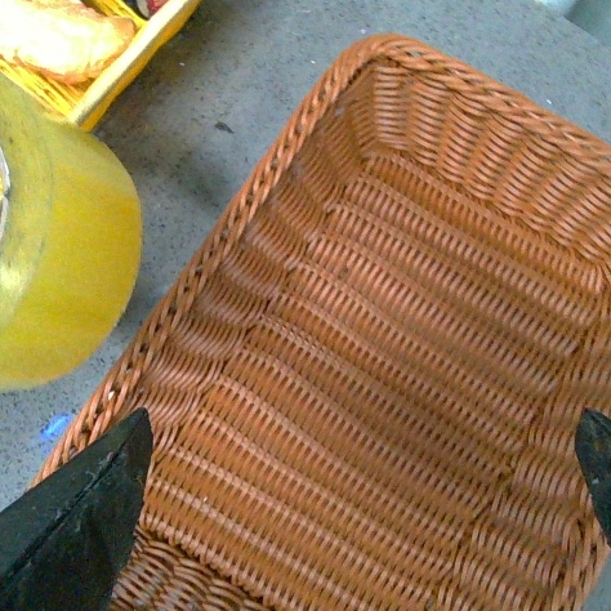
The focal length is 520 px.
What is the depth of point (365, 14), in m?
0.351
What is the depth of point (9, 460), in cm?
30.1
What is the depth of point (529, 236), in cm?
31.0
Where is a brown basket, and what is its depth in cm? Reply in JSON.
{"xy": [442, 272], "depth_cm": 30.4}
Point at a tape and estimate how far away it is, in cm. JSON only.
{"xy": [49, 291], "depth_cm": 15.2}
